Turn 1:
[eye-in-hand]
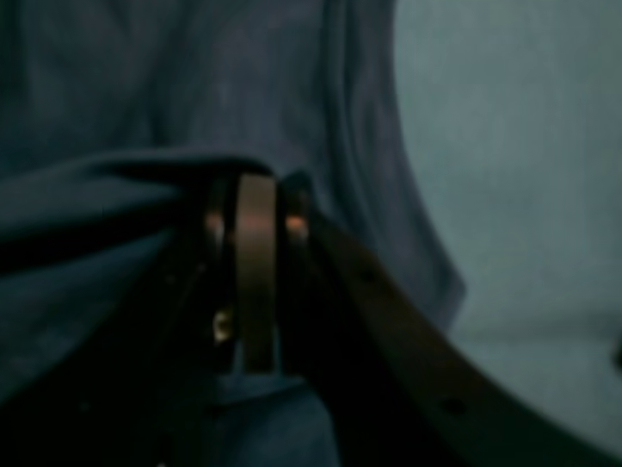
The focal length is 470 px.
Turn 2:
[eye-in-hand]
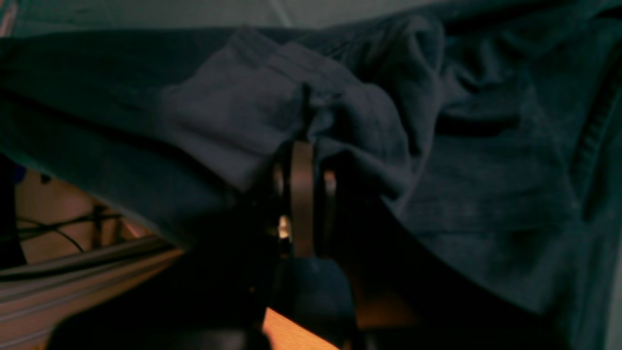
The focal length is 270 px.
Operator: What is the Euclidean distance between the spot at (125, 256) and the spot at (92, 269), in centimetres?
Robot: 3.2 centimeters
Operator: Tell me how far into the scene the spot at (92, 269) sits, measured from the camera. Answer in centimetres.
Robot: 28.7 centimeters
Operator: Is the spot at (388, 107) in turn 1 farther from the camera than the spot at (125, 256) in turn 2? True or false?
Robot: false
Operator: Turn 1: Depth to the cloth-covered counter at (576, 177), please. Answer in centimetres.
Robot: 16.7 centimeters
